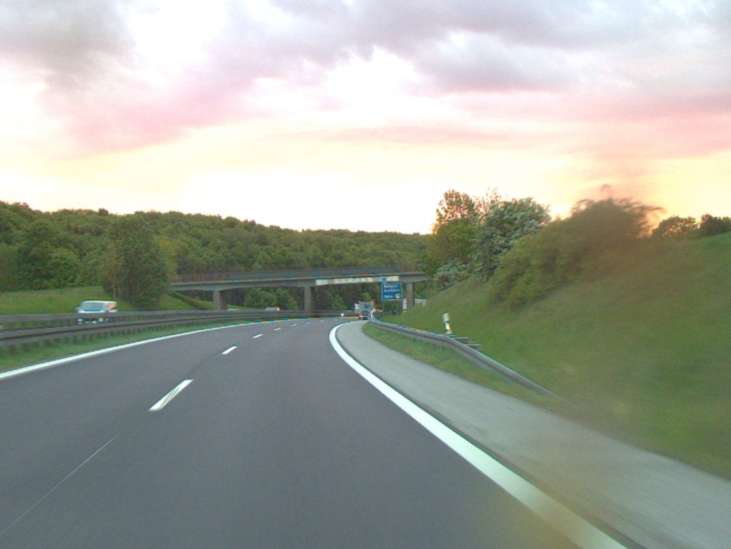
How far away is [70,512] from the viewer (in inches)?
296

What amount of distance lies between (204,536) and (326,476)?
111 inches

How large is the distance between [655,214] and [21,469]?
36484 millimetres

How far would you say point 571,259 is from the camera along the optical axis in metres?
43.1

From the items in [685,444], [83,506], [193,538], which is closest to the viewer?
[193,538]

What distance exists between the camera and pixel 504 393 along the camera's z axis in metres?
18.5

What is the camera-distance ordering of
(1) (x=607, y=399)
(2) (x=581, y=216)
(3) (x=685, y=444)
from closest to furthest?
(3) (x=685, y=444) < (1) (x=607, y=399) < (2) (x=581, y=216)

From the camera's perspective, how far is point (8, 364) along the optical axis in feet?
76.3

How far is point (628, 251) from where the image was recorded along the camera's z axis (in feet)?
136

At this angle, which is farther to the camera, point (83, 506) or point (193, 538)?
point (83, 506)

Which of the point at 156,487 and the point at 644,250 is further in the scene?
the point at 644,250

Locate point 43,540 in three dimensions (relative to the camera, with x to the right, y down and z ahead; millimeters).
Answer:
(-2089, 1643, 6557)

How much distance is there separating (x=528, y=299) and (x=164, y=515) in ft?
122

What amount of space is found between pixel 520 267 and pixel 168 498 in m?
42.0

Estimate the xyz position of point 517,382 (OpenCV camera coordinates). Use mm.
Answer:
(2765, 1882, 19146)

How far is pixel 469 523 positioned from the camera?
7513 millimetres

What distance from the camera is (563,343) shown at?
27.3m

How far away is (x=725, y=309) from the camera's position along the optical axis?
22566 millimetres

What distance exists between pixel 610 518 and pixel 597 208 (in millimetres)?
36445

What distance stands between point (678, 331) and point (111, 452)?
15.3 m

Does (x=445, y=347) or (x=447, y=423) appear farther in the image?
(x=445, y=347)

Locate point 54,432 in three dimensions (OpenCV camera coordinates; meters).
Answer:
(-3.71, 1.79, 12.07)

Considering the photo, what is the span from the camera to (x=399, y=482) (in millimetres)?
9143
